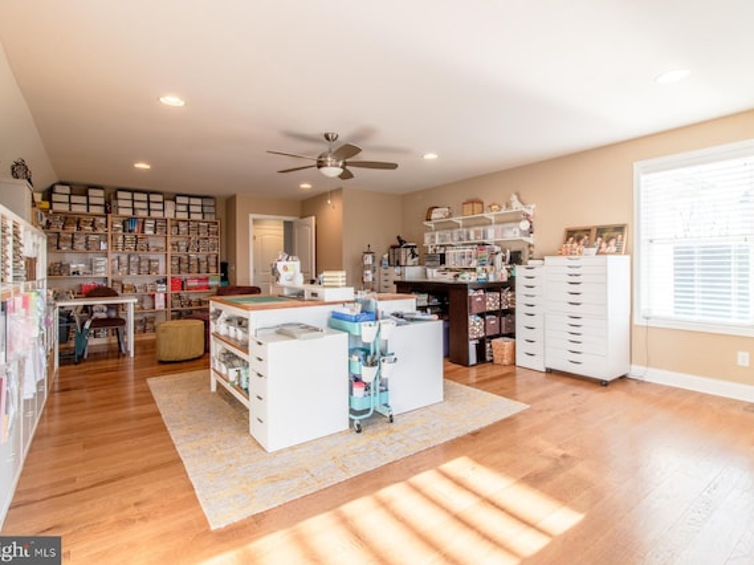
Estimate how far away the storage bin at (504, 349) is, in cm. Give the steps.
Edge pixels: (503, 337), (503, 365)
Real size: about 33.8 cm
Size in pixels = 365 - 337 = 28 px
Focal length: about 400 px
Depth = focal length * real size / size in pixels = 400 * 33.8 / 28 = 482.9 cm
